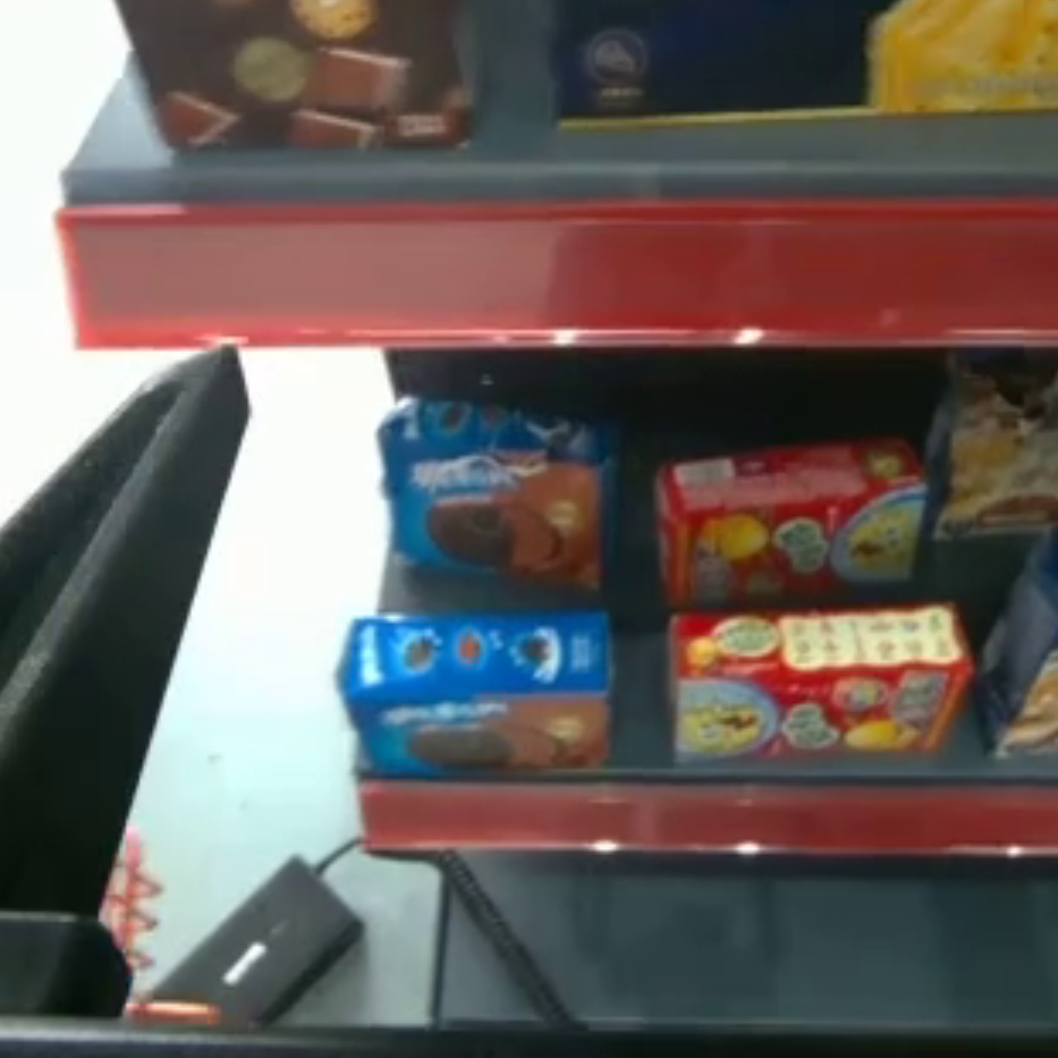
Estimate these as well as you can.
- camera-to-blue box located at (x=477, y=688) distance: 0.526 m
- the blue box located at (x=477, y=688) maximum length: 0.123 m
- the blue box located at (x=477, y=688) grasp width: 0.079 m
